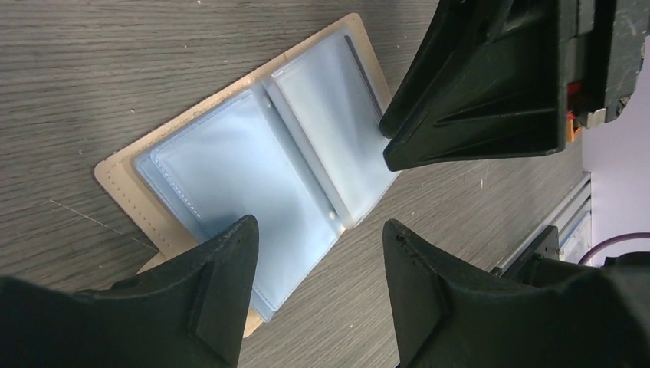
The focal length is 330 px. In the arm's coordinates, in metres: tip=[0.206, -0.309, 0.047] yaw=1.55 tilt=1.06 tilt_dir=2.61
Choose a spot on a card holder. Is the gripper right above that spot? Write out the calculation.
Card holder: at (276, 159)
Going straight down, the gripper lands at: (286, 221)
Offset right in the picture ≈ -0.007 m
Offset up in the picture ≈ 0.032 m
Picture right, in the arm's axes = (cos(yaw), sin(yaw)) = (cos(1.55), sin(1.55)) = (0.021, 1.000)
Picture up, in the arm's axes = (-sin(yaw), cos(yaw)) = (-1.000, 0.021)
Move = offset right × picture right + offset up × picture up = -0.007 × (0.021, 1.000) + 0.032 × (-1.000, 0.021) = (-0.032, -0.006) m
New position = tip + move = (0.206, -0.309) + (-0.032, -0.006) = (0.174, -0.315) m
Length of the move = √((-0.032)² + (-0.006)²) = 0.033 m
Lined up (within 0.02 m)? 0.033 ≥ 0.02, so no
